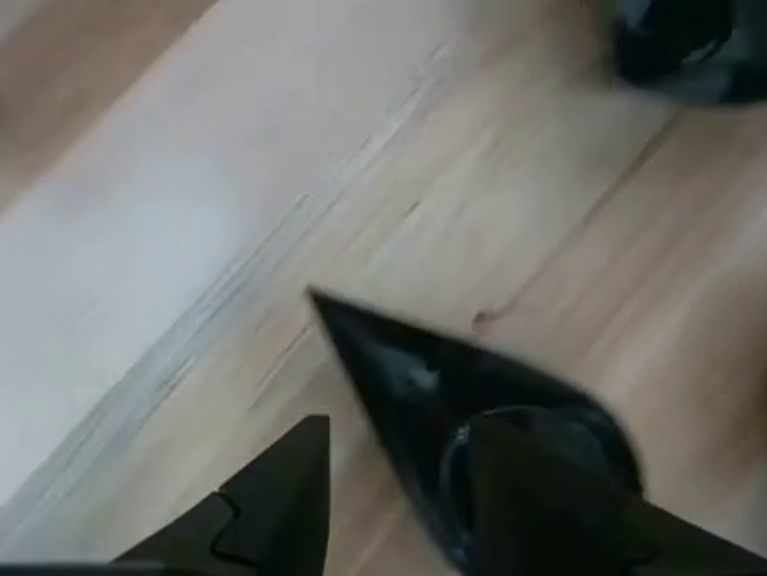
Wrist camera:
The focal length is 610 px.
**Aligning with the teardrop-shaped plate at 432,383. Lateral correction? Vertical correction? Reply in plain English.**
That's 0.6cm right and 0.7cm up.

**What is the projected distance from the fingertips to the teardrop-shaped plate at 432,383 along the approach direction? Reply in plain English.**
Around 1.3cm to go.

